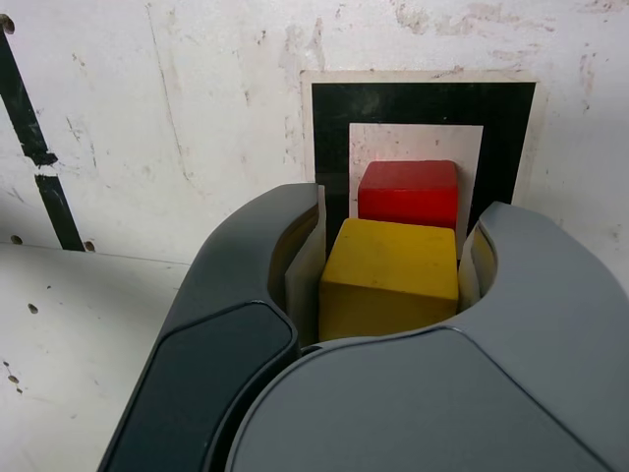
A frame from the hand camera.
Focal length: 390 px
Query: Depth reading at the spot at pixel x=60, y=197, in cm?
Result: 25.3 cm
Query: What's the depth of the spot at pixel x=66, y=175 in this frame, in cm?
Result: 24.3 cm
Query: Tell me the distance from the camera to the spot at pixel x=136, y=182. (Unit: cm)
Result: 23.3 cm
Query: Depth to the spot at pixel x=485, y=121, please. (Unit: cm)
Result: 17.1 cm
